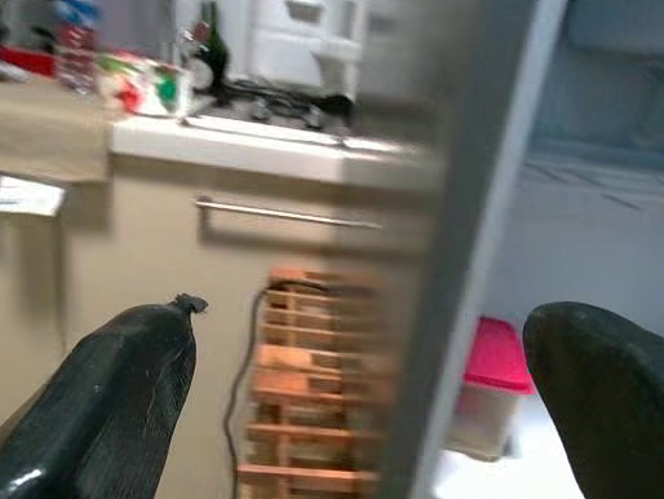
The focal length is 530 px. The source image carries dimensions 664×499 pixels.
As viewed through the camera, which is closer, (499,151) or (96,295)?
(499,151)

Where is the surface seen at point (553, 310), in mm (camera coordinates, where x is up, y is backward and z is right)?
(-11, -94, 40)

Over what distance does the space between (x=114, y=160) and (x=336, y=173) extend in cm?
27.0

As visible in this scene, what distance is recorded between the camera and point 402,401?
0.286 m

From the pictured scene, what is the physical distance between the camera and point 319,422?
432 mm

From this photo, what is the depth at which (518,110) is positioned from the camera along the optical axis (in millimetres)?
229

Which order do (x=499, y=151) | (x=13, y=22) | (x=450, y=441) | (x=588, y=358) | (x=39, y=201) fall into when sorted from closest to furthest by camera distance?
(x=588, y=358), (x=499, y=151), (x=450, y=441), (x=39, y=201), (x=13, y=22)

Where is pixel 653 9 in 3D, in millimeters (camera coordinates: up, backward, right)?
(178, -395, 238)

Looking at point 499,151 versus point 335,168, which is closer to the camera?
point 499,151

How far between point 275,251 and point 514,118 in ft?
1.597

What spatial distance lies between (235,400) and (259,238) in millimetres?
256

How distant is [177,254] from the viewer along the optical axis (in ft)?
2.236

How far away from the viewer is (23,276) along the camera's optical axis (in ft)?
2.203

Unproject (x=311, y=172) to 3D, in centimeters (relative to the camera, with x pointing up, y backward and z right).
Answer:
(9.3, -63.7, -2.6)

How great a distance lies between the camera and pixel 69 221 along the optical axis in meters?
0.651

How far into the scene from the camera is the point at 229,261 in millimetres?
692

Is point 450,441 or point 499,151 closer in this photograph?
point 499,151

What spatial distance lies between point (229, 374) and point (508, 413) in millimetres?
501

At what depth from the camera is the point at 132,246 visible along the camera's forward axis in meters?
0.671

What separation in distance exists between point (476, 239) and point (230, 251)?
0.481 meters

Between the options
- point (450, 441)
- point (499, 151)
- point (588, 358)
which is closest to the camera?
point (588, 358)

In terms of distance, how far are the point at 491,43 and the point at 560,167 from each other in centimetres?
24.0

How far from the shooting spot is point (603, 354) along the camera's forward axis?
7.7 centimetres
